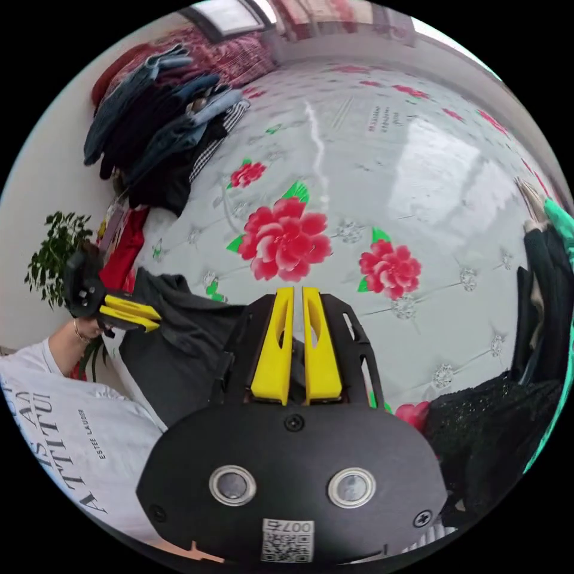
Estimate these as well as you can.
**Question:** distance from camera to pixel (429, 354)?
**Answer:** Roughly 0.146 meters.

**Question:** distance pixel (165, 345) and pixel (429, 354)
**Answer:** Roughly 0.401 meters.

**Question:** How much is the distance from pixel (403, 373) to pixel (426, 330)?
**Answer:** Roughly 0.056 meters.

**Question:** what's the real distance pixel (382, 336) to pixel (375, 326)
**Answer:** Roughly 0.015 meters.

